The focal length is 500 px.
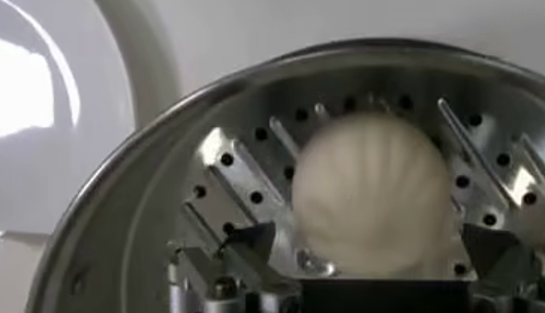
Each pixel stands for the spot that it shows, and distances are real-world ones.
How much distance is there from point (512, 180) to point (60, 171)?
1.186ft

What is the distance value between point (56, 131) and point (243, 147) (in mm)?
240

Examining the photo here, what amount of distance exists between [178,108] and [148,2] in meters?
0.254

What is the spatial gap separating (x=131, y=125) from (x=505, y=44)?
11.69 inches

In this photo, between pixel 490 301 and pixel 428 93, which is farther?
pixel 428 93

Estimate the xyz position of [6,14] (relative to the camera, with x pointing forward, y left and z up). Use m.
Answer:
(0.422, 0.210, 0.114)

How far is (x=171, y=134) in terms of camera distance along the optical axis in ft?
0.663

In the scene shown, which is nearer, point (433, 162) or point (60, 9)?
point (433, 162)

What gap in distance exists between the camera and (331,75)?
238 mm

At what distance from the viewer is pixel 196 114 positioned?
0.640ft

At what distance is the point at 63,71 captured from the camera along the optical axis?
1.385 ft

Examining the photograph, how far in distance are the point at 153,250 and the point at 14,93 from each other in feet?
0.777

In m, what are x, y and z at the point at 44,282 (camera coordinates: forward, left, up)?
(0.211, 0.087, -0.048)

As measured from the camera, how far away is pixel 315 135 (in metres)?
0.244

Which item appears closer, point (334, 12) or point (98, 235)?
point (98, 235)

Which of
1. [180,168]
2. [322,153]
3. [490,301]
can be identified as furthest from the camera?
[180,168]

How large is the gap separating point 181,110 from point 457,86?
5.14 inches

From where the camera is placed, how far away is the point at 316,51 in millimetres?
174

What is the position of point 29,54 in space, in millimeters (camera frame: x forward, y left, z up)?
(427, 194, 83)

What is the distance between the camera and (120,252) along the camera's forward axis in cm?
27.4

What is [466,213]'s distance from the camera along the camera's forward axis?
245 mm

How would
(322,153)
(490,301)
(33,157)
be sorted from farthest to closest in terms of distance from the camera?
1. (33,157)
2. (322,153)
3. (490,301)

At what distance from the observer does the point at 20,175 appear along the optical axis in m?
0.455
